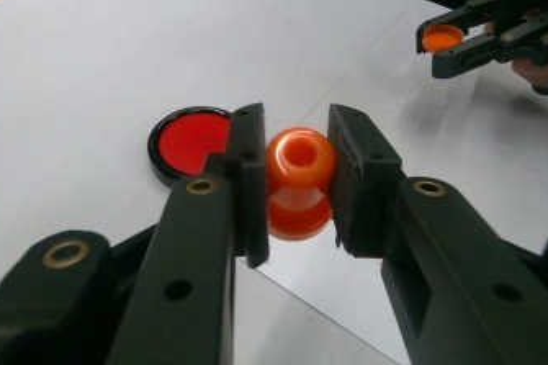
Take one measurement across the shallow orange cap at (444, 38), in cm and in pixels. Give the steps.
Physical size ≈ 2.8 cm
Edge pixels: (422, 38), (462, 38)
Size in the image = 462 − 422 = 40 px
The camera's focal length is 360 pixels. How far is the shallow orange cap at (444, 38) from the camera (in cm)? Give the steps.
Depth = focal length × physical size / size in the image = 360 × 2.8 / 40 = 25.2 cm
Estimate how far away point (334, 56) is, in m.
0.341
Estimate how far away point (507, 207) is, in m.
0.248
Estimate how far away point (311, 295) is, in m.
0.185
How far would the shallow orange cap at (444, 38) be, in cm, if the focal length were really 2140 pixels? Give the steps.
Depth = focal length × physical size / size in the image = 2140 × 2.8 / 40 = 149.8 cm
